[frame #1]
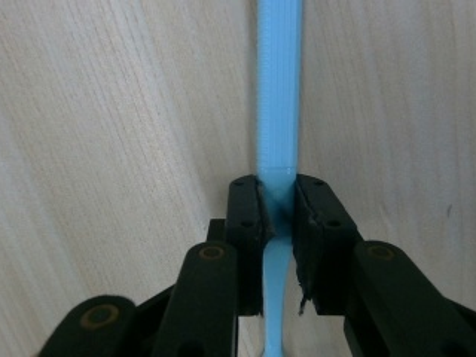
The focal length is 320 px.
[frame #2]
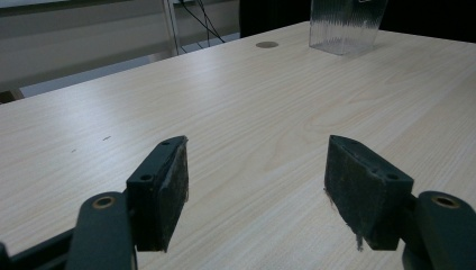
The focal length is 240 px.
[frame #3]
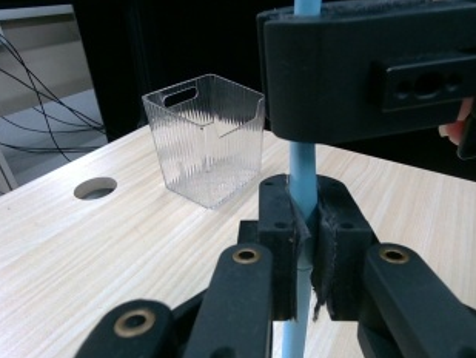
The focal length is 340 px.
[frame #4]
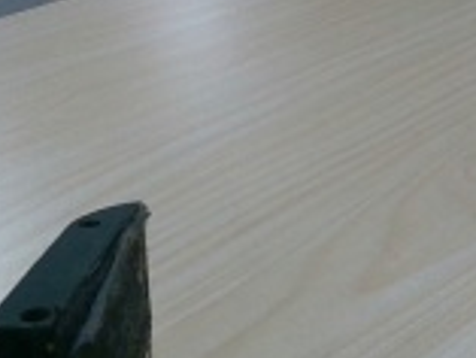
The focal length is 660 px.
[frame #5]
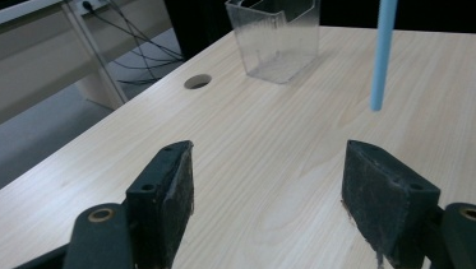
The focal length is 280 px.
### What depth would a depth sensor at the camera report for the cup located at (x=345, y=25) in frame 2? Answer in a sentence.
In camera coordinates, the cup located at (x=345, y=25) in frame 2 has a depth of 402 mm.

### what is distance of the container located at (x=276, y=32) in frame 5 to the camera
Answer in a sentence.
From where the picture was taken, the container located at (x=276, y=32) in frame 5 is about 356 mm away.

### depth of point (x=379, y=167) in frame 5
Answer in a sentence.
Measured from the camera, point (x=379, y=167) in frame 5 is 79 mm away.

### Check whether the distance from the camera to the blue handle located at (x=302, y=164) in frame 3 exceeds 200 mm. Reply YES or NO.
NO

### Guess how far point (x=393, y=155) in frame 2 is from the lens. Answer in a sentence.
From the lens, point (x=393, y=155) in frame 2 is about 218 mm away.

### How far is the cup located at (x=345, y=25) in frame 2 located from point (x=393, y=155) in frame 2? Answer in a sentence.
The segment joining the cup located at (x=345, y=25) in frame 2 and point (x=393, y=155) in frame 2 has a length of 274 mm.

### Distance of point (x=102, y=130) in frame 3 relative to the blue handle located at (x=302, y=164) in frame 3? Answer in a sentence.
The blue handle located at (x=302, y=164) in frame 3 and point (x=102, y=130) in frame 3 sit about 1846 mm from each other.

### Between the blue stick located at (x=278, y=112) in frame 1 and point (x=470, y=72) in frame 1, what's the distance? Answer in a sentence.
In the real scene, the blue stick located at (x=278, y=112) in frame 1 and point (x=470, y=72) in frame 1 are separated by 69 mm, point to point.

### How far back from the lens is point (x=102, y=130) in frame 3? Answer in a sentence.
The camera's distance to point (x=102, y=130) in frame 3 comes out to 1777 mm.

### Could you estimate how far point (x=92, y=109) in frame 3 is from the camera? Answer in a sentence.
The camera's distance to point (x=92, y=109) in frame 3 comes out to 1745 mm.

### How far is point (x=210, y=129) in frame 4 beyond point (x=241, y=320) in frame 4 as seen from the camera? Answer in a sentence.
The extra depth of point (x=210, y=129) in frame 4 over point (x=241, y=320) in frame 4 is 100 mm.

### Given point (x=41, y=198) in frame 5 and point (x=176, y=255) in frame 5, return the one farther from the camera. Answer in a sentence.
Looking at point (x=41, y=198) in frame 5 and point (x=176, y=255) in frame 5, the one further back is point (x=41, y=198) in frame 5.

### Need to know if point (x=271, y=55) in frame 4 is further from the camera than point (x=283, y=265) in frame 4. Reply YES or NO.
YES

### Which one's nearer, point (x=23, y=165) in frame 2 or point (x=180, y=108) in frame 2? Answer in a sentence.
Measured from the camera, the closer of point (x=23, y=165) in frame 2 and point (x=180, y=108) in frame 2 is point (x=23, y=165) in frame 2.

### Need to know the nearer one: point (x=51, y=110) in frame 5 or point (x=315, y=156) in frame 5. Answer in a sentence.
Of point (x=51, y=110) in frame 5 and point (x=315, y=156) in frame 5, the lower depth value goes to point (x=315, y=156) in frame 5.

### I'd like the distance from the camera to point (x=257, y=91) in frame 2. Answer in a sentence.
The camera sees point (x=257, y=91) in frame 2 at a depth of 335 mm.

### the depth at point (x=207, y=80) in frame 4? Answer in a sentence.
Seen from the camera, point (x=207, y=80) in frame 4 lies at a depth of 344 mm.

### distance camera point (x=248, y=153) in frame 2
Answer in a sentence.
The camera is separated from point (x=248, y=153) in frame 2 by 232 mm.

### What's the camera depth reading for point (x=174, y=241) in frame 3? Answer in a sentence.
The photo places point (x=174, y=241) in frame 3 at a depth of 342 mm.

